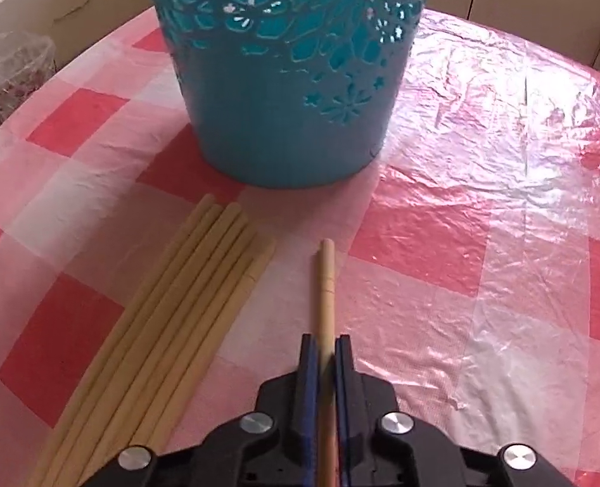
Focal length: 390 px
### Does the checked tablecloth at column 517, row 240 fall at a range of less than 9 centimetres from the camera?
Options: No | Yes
No

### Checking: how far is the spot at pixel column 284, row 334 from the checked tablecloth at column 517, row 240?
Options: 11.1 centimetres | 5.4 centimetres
11.1 centimetres

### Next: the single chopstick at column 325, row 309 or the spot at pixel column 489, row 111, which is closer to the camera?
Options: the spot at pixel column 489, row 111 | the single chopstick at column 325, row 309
the single chopstick at column 325, row 309

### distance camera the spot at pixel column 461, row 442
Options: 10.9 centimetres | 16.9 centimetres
10.9 centimetres

